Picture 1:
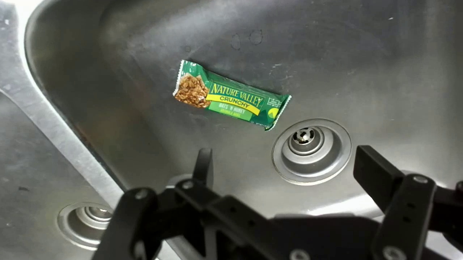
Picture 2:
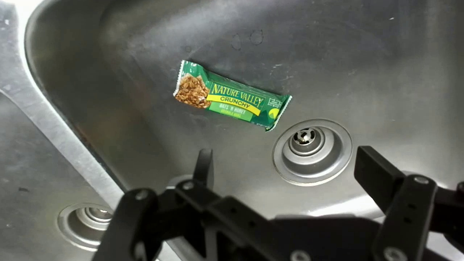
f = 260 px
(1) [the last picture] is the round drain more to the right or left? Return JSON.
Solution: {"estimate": "right"}
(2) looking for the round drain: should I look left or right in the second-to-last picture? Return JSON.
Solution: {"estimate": "right"}
